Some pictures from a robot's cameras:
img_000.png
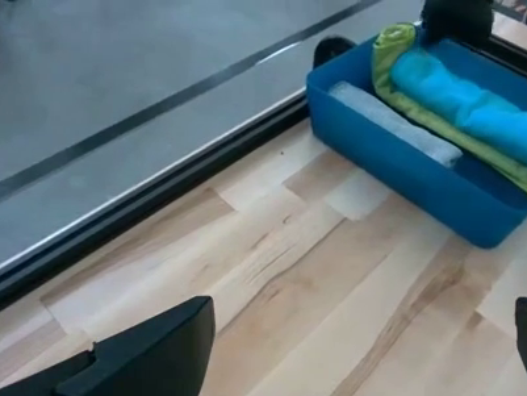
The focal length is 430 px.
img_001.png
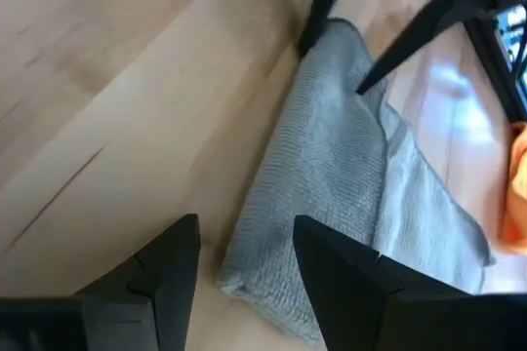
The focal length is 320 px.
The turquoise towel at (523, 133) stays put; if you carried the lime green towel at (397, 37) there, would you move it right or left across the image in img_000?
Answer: right
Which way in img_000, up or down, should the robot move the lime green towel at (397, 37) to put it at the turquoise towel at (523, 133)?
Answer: down
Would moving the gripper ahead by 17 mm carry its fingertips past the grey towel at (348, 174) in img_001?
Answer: no
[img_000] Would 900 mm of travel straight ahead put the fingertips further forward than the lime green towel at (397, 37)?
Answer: yes
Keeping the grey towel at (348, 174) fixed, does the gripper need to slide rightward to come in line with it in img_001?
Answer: yes
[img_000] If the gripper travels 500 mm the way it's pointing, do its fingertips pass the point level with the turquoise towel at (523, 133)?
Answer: yes
